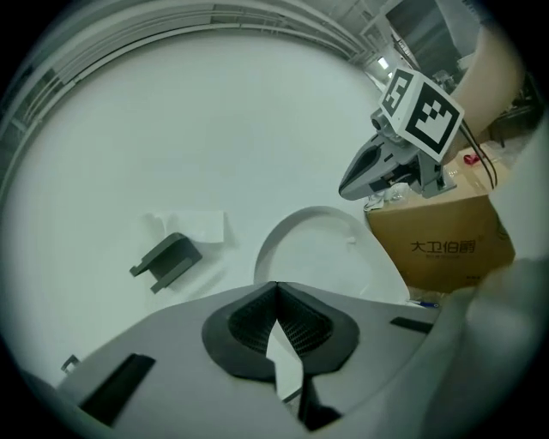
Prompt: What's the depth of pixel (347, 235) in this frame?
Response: 33.0 cm

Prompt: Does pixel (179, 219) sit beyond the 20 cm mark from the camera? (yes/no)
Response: Yes

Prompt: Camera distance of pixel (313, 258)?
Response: 30.5 cm

